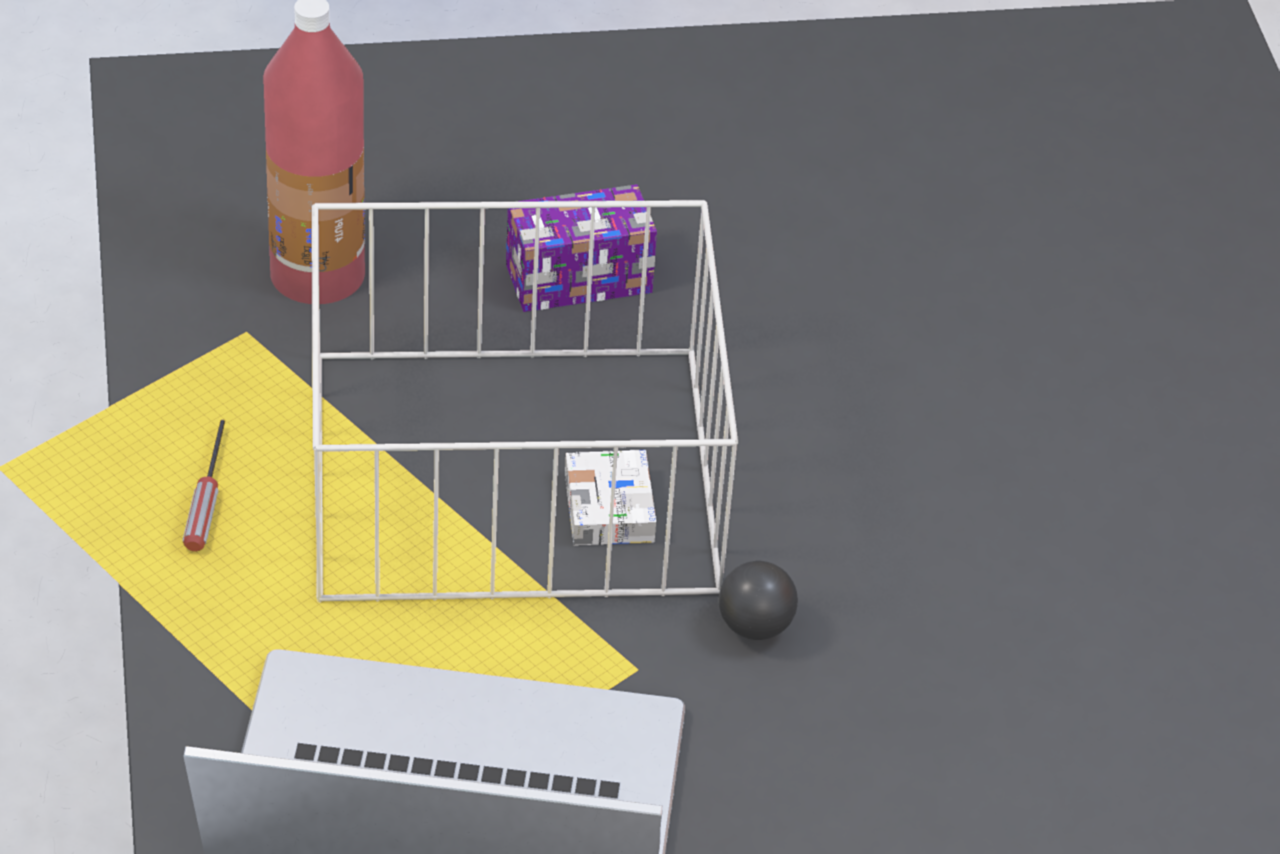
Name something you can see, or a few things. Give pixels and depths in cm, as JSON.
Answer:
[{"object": "ball", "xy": [758, 600], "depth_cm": 278.9}, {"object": "laptop", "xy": [438, 744], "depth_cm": 272.1}]

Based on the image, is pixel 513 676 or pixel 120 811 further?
pixel 120 811

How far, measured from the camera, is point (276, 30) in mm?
4429

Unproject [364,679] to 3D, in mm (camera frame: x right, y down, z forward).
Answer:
(-227, 208, 2766)

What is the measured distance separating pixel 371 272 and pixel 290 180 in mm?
114

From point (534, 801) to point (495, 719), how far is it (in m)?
0.320

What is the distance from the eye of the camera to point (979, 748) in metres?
2.764

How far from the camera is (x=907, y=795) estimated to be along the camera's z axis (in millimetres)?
2724

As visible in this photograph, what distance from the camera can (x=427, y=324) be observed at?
119.21 inches

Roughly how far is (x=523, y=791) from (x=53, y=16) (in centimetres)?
226.3

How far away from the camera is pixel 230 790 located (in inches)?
97.51

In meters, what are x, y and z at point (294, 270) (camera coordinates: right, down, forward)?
(-0.317, -0.143, 3.077)

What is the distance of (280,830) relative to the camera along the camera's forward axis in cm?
252.7

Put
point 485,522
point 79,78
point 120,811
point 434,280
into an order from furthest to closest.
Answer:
point 79,78
point 120,811
point 434,280
point 485,522

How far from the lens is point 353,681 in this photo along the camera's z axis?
9.066 ft

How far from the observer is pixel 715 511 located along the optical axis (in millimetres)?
2940

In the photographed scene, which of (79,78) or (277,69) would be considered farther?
(79,78)

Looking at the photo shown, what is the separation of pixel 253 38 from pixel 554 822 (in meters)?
2.165
